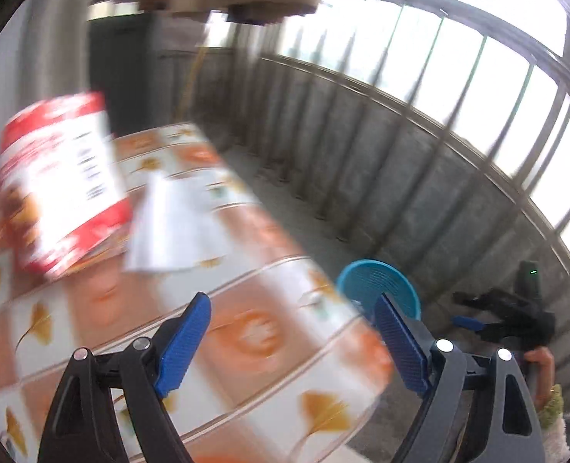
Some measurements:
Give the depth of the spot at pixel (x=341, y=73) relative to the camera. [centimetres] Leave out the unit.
72

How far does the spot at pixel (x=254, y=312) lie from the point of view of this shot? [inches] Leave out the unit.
8

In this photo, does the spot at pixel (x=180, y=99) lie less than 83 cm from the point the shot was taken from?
no

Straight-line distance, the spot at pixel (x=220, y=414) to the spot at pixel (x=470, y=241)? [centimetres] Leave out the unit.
82

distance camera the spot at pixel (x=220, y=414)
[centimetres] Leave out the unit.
13

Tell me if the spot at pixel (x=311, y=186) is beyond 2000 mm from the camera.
no

